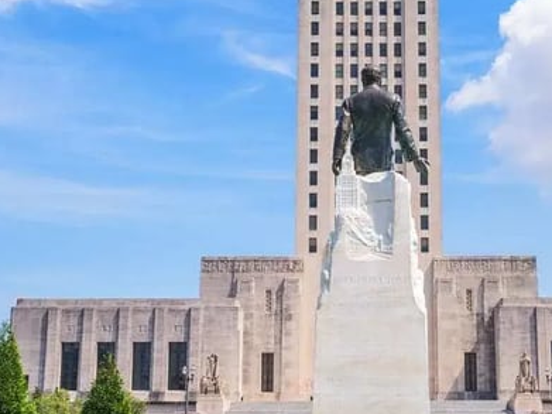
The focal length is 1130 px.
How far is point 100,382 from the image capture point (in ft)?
112

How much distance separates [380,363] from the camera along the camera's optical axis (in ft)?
53.4

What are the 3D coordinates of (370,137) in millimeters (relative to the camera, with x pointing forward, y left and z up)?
(17436, -1486, 1078)

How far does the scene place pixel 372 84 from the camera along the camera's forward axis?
17.8 m

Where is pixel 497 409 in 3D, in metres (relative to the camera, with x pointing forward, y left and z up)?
(73.21, -14.50, -13.14)

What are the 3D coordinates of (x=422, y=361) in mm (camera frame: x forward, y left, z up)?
(16201, -2127, -2208)

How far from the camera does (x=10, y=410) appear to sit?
30.8m

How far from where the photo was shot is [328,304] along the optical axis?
16535mm

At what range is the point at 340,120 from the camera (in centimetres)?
1827

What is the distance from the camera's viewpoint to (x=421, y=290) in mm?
17025

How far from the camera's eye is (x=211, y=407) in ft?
248

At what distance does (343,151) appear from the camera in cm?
1754
